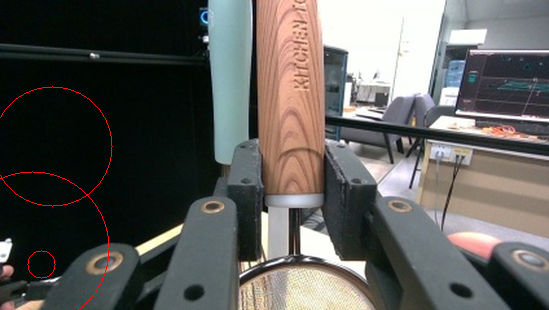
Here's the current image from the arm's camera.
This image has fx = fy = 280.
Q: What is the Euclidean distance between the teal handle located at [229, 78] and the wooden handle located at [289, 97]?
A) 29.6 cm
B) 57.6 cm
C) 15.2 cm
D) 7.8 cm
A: D)
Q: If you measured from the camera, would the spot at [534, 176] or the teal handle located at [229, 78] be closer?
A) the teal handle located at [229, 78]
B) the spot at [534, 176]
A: A)
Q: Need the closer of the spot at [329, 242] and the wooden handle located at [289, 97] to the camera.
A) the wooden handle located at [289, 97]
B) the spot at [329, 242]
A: A)
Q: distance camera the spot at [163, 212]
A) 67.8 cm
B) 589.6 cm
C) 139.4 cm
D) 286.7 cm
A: C)
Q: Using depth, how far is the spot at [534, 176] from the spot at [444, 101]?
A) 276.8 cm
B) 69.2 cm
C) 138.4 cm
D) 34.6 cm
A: A)
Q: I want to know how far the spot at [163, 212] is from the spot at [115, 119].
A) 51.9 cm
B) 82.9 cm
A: A)
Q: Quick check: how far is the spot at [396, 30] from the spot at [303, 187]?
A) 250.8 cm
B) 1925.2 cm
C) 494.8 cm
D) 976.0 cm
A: C)
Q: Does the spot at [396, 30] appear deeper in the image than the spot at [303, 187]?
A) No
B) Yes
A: B)
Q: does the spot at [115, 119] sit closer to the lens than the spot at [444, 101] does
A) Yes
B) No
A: A)
